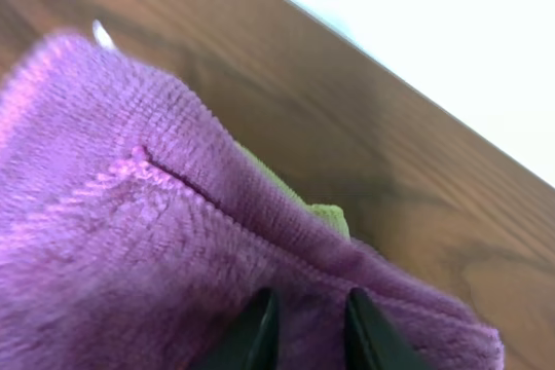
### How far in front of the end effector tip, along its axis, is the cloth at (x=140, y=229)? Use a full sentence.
The forward distance from the fingertips along the tool axis to the cloth at (x=140, y=229) is 0.5 inches.

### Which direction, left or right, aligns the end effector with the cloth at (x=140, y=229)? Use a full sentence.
With respect to the fingers, the cloth at (x=140, y=229) is located on the left.

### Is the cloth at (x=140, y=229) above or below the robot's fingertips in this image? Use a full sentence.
The cloth at (x=140, y=229) appears above the robot's fingertips in the image.

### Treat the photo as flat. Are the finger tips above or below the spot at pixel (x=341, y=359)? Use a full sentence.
The finger tips appear above the spot at pixel (x=341, y=359) in the photo.

